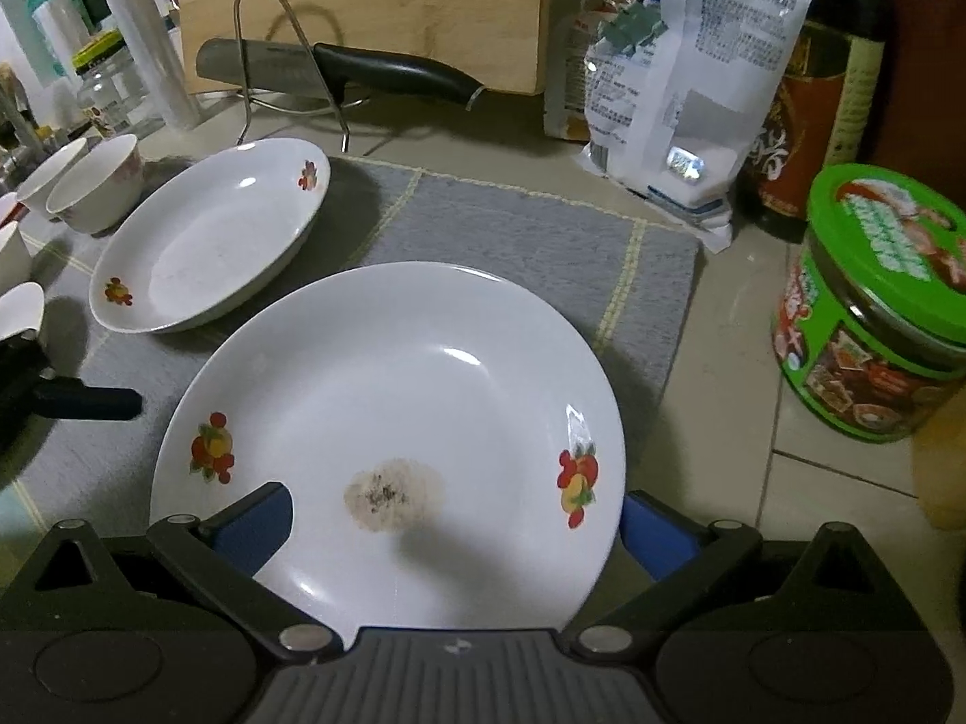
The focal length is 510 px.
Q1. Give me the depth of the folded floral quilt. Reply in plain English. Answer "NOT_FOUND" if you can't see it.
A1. NOT_FOUND

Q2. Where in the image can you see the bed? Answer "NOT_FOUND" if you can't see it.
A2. NOT_FOUND

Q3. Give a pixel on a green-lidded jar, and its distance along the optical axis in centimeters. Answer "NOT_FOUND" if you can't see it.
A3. 892,301, 11.9 centimetres

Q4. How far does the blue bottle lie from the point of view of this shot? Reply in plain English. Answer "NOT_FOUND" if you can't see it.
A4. NOT_FOUND

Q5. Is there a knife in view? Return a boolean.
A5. true

